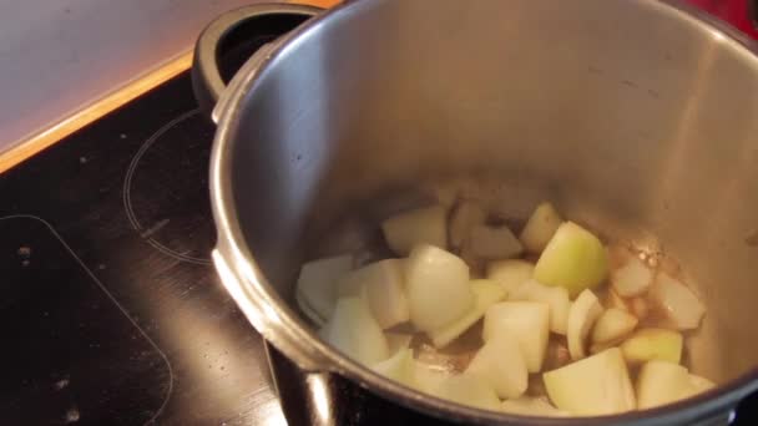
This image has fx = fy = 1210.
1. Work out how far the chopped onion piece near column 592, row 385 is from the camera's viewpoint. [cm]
I'd say 53.0 cm.
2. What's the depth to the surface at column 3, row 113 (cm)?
Depth: 63.0 cm.
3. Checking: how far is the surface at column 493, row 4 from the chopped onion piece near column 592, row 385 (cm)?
Just about 17.8 cm.
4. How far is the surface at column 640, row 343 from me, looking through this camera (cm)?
Estimated at 55.9 cm.
